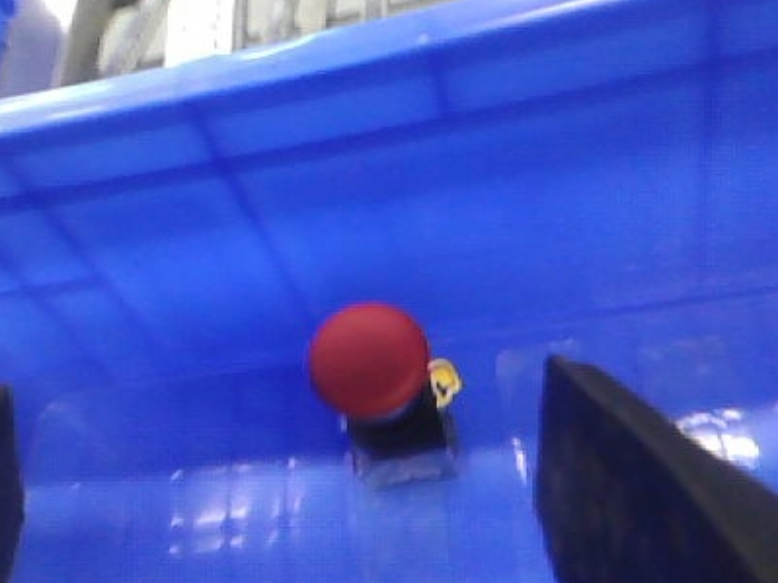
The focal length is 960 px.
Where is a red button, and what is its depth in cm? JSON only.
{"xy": [369, 351], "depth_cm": 29.8}
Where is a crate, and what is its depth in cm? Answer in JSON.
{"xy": [617, 166], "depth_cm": 29.3}
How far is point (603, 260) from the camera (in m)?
0.332
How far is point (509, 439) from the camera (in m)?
0.347
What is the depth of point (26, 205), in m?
0.312
